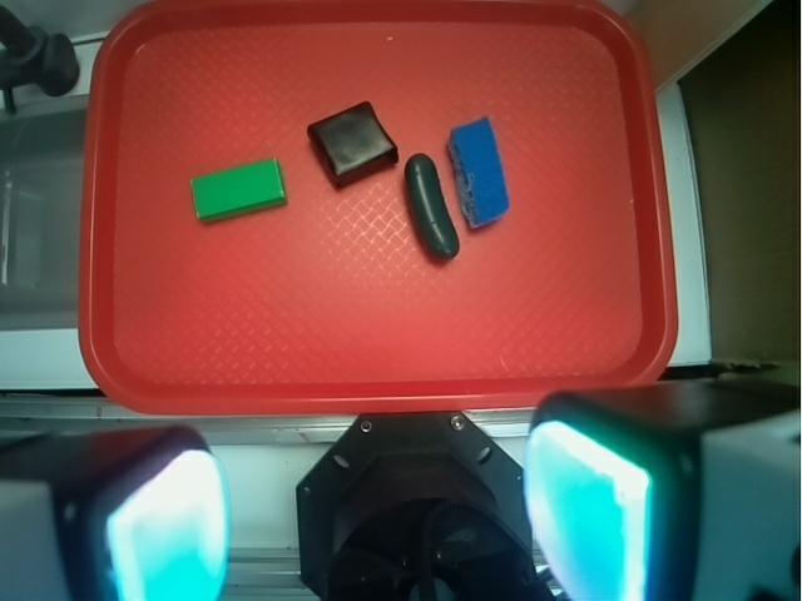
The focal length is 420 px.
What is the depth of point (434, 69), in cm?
29.8
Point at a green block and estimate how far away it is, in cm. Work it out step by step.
Pixel: (239, 188)
Opposite edges: (195, 201), (283, 180)
Apparent span = sqrt((283 - 195)^2 + (201 - 180)^2) = 90 px
Physical span ≈ 6.2 cm
Distance from the camera = focal length * physical span / apparent span = 420 * 6.2 / 90 = 28.9 cm
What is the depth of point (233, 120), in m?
0.29
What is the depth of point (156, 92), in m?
0.29
